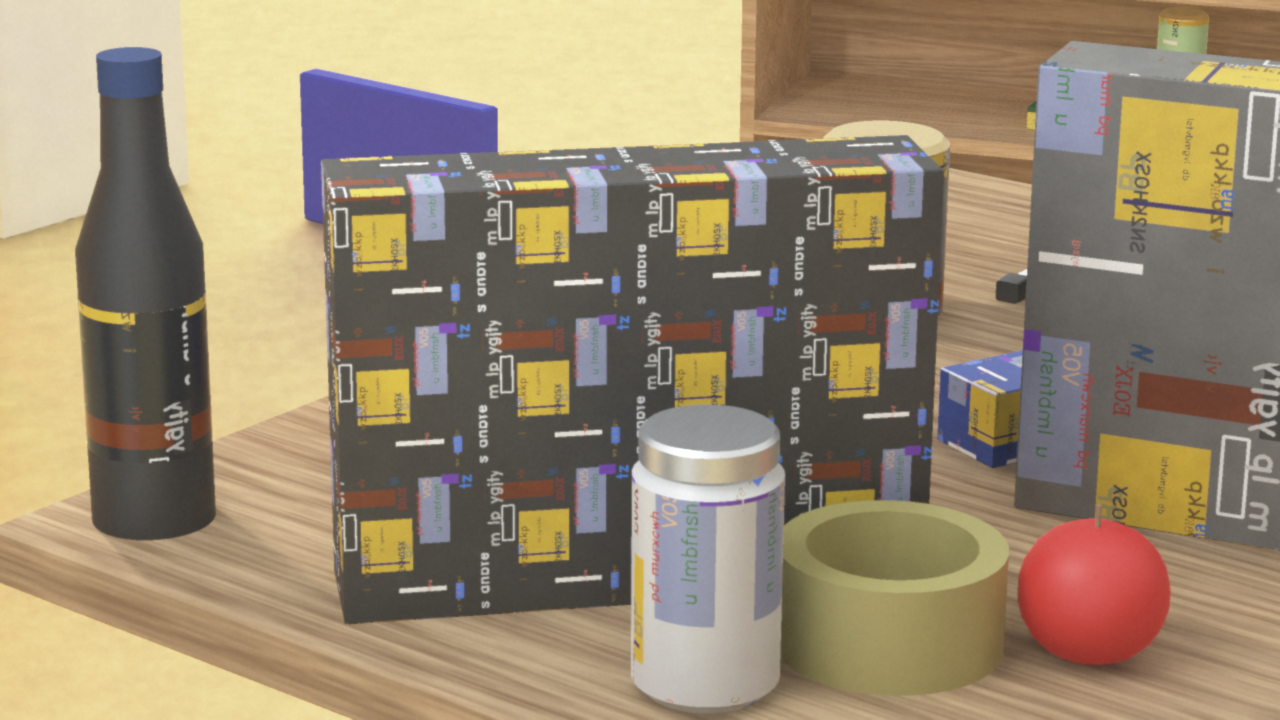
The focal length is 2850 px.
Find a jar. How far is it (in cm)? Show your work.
Pixel: (707, 558)
Edges: (632, 558), (782, 560)
Size in pixels = sqrt((782 - 632)^2 + (560 - 558)^2) = 150 px
Real size: about 6.2 cm
Distance from the camera = focal length * real size / size in pixels = 2850 * 6.2 / 150 = 117.8 cm
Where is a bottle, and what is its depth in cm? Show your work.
Pixel: (143, 320)
Edges: (129, 47), (154, 539)
Size in pixels = sqrt((154 - 129)^2 + (539 - 47)^2) = 493 px
Real size: about 23.6 cm
Distance from the camera = focal length * real size / size in pixels = 2850 * 23.6 / 493 = 136.4 cm
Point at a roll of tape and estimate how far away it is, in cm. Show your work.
Pixel: (893, 616)
Edges: (782, 595), (1005, 600)
Size in pixels = sqrt((1005 - 782)^2 + (600 - 595)^2) = 223 px
Real size: about 9.6 cm
Distance from the camera = focal length * real size / size in pixels = 2850 * 9.6 / 223 = 122.7 cm
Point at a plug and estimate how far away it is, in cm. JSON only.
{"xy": [1012, 287], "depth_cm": 170.6}
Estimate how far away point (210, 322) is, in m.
4.243
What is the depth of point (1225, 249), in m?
1.327
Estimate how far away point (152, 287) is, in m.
1.324
